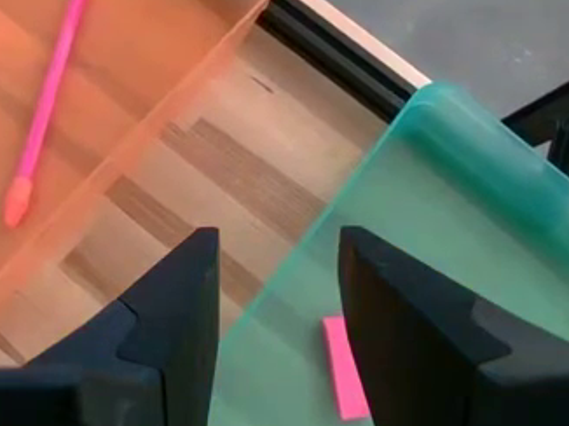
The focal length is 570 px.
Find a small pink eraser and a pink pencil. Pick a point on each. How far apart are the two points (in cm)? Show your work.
Small pink eraser: pixel (351, 404), depth ≈ 28.6 cm
Pink pencil: pixel (18, 198), depth ≈ 29.8 cm
Offset across the image ≈ 20.2 cm
Depth offset = 29.8 - 28.6 = 1.2 cm
Straight-line distance = √(offset across the image² + depth offset²) = √(20.2² + 1.2²) = 20.2 cm
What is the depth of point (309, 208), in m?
0.324
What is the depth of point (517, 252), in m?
0.331
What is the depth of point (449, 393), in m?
0.064
